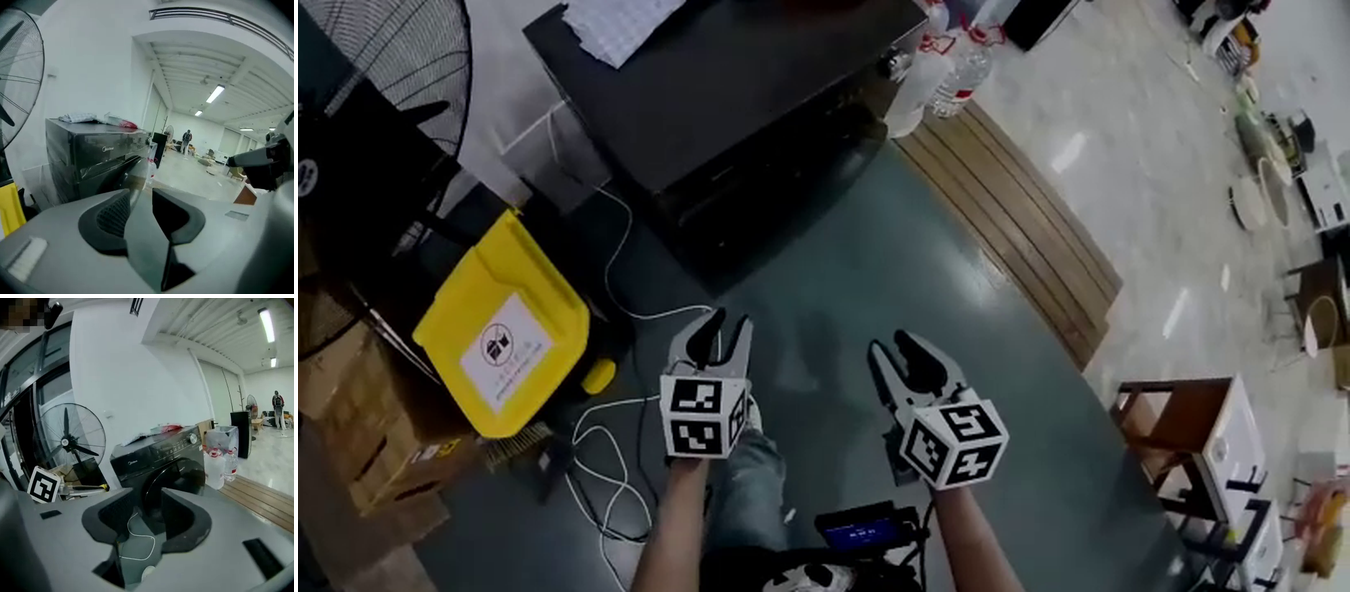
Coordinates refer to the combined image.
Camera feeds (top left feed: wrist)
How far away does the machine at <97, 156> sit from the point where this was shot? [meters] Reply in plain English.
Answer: The machine at <97, 156> is at a depth of 0.227 meters.
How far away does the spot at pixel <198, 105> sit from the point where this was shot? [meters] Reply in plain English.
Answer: The spot at pixel <198, 105> is at a depth of 3.689 meters.
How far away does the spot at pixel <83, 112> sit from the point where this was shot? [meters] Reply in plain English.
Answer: The spot at pixel <83, 112> is at a depth of 0.746 meters.
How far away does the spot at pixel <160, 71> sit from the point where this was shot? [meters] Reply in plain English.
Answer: The spot at pixel <160, 71> is at a depth of 1.934 meters.
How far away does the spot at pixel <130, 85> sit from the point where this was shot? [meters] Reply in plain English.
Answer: The spot at pixel <130, 85> is at a depth of 1.270 meters.
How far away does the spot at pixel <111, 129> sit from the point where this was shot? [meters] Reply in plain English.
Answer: The spot at pixel <111, 129> is at a depth of 0.322 meters.
